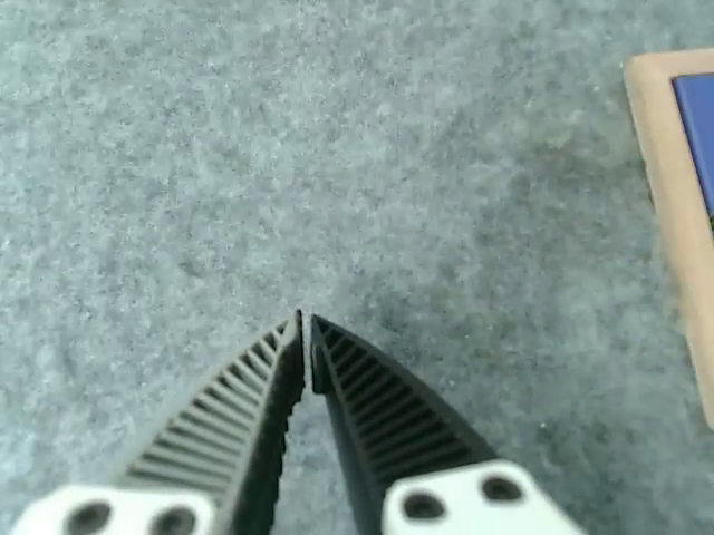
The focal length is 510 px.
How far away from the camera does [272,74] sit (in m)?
0.179

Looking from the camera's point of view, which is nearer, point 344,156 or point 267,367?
point 267,367

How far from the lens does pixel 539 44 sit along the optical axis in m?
0.172

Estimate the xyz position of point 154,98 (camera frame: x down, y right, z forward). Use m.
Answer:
(-0.058, -0.068, 0.180)

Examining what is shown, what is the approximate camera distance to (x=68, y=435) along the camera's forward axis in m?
0.148

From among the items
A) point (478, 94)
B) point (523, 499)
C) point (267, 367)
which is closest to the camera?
point (523, 499)

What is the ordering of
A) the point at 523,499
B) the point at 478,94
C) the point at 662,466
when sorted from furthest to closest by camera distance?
the point at 478,94 > the point at 662,466 > the point at 523,499

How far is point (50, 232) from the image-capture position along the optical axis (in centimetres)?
16.7

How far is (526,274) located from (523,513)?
3.75 inches

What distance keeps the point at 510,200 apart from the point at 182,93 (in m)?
0.118

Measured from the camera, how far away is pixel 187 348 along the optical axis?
0.152 metres

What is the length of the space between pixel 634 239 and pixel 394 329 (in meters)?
0.078

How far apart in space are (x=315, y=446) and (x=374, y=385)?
51 millimetres

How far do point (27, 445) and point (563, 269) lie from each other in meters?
0.167

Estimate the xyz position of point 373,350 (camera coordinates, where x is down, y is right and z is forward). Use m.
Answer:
(0.020, 0.006, 0.112)

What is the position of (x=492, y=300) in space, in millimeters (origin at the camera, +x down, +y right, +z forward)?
(12, 44, 152)

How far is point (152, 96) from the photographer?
0.181 metres

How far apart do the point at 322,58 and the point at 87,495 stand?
0.497ft

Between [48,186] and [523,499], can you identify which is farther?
[48,186]

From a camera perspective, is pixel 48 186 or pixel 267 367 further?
pixel 48 186

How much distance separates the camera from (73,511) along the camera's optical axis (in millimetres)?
69

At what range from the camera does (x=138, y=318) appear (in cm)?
15.5

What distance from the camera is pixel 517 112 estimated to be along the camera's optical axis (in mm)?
166
